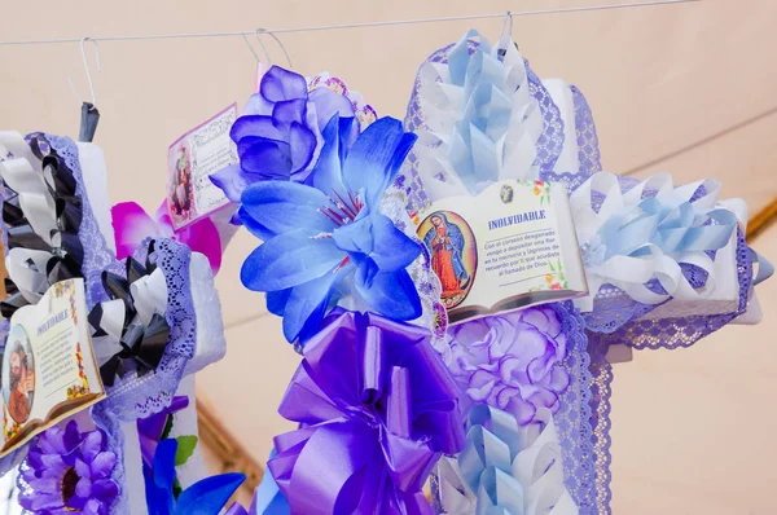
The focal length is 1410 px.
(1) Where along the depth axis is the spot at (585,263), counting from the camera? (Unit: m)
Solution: 1.140 m.
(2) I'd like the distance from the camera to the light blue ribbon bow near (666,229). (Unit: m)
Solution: 1.139 m.
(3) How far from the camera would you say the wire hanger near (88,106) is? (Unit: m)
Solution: 1.320 m.
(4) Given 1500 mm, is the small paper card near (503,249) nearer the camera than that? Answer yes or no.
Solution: Yes.
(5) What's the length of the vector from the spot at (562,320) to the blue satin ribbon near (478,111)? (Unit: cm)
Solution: 18.6 cm.
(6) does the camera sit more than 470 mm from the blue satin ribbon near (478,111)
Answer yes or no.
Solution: Yes.
